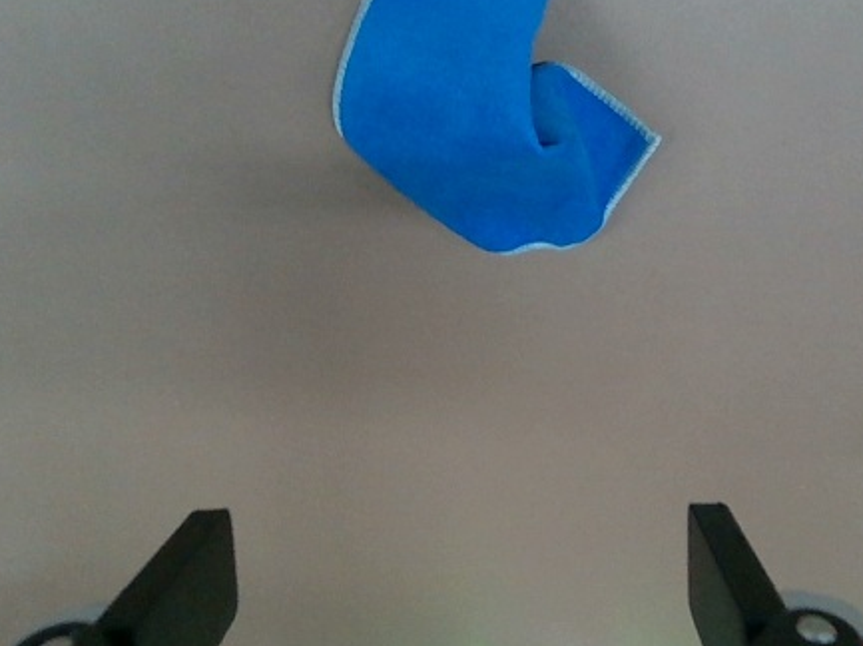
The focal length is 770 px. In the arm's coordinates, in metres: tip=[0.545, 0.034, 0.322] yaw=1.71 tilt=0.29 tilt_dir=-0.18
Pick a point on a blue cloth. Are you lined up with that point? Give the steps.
Blue cloth: pixel (517, 152)
Going straight down, the gripper lands at: (533, 169)
Gap right in the picture ≈ -0.008 m
Gap up in the picture ≈ 0.010 m
Picture right, in the arm's axes = (cos(yaw), sin(yaw)) = (cos(1.71), sin(1.71)) = (-0.139, 0.990)
Picture up, in the arm's axes = (-sin(yaw), cos(yaw)) = (-0.990, -0.139)
Move = gap right × picture right + gap up × picture up = -0.008 × (-0.139, 0.990) + 0.010 × (-0.990, -0.139) = (-0.009, -0.009) m
New position = tip + move = (0.545, 0.034) + (-0.009, -0.009) = (0.536, 0.025) m
Distance to move = √((-0.009)² + (-0.009)²) = 0.013 m
Lined up (within 0.02 m)? 0.013 < 0.02, so yes
